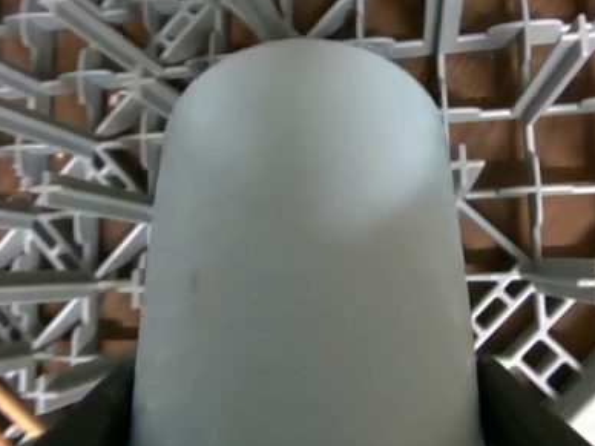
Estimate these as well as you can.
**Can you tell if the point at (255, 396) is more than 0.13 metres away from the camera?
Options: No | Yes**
No

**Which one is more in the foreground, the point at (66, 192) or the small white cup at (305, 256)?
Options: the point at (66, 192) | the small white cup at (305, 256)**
the small white cup at (305, 256)

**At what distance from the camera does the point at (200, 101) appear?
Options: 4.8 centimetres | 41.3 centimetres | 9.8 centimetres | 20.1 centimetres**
9.8 centimetres

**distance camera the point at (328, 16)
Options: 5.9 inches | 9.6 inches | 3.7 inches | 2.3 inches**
9.6 inches

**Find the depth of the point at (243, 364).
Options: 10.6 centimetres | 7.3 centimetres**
7.3 centimetres

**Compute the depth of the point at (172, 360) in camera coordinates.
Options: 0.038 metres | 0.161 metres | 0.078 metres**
0.078 metres

